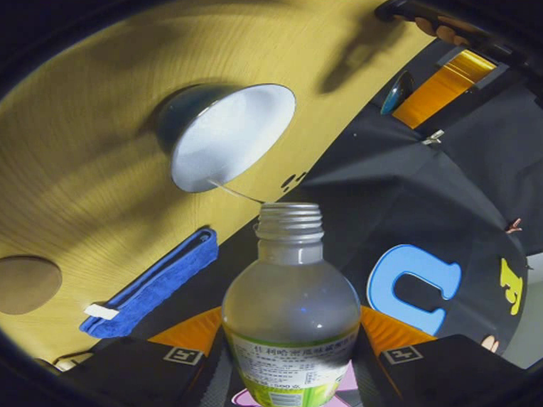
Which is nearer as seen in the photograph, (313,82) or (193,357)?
(193,357)

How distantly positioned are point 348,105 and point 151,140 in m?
0.443

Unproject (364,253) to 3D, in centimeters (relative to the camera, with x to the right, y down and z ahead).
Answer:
(23.8, 14.5, 52.6)

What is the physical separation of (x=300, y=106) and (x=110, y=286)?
1.383 feet

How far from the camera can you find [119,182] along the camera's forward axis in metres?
0.164

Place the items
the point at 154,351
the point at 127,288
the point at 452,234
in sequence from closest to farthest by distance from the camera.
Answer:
the point at 154,351 < the point at 127,288 < the point at 452,234

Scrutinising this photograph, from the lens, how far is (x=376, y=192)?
1.854 feet

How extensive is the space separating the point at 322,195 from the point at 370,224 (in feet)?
0.529

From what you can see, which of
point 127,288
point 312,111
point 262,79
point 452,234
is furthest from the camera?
point 452,234

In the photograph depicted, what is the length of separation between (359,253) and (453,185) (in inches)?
14.08

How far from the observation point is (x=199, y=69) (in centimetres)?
13.9

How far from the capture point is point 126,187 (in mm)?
175

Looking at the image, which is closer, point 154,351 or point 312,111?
point 154,351

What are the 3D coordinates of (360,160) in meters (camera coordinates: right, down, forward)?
(0.257, -0.146, 0.611)

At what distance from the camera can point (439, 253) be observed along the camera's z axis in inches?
17.87

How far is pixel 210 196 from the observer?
326mm

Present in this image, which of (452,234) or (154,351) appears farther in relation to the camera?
(452,234)

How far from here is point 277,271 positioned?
83 mm

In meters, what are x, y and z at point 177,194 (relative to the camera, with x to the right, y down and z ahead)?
(-0.114, -0.014, 0.256)

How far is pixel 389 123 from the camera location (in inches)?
24.23

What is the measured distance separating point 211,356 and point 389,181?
2.042 ft

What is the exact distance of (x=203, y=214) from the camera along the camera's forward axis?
353 millimetres

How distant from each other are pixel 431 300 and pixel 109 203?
2.243ft
